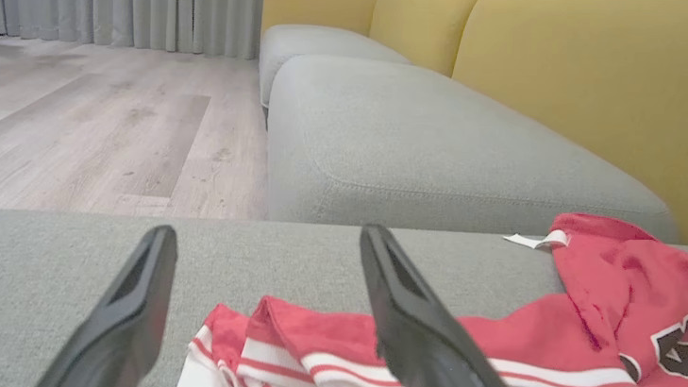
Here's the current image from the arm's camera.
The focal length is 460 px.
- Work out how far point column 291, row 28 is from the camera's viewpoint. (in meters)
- It's about 2.326 m away.
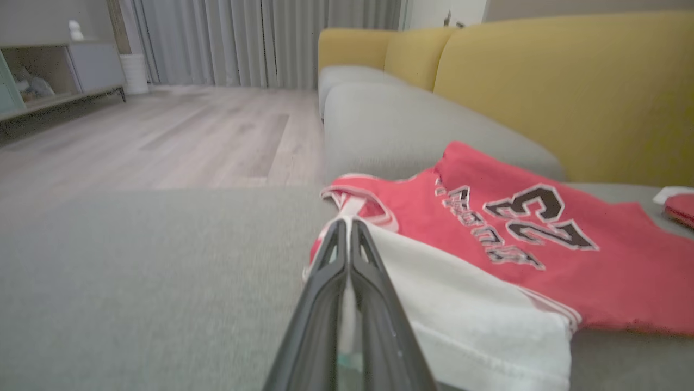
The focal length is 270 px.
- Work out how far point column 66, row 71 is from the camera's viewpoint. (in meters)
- It's about 1.720 m away.
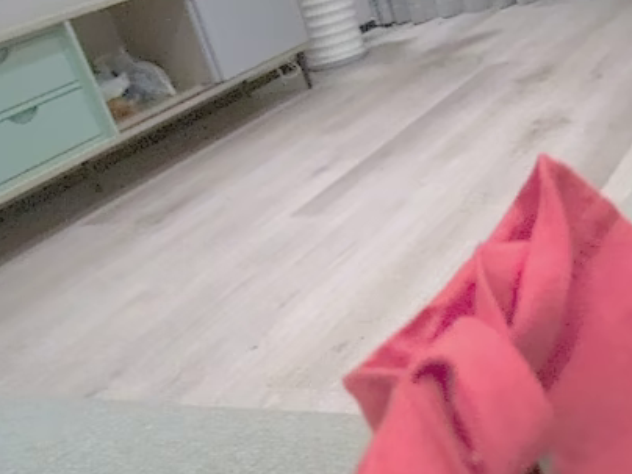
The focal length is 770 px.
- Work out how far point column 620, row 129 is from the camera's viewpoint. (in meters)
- It's about 1.703 m away.
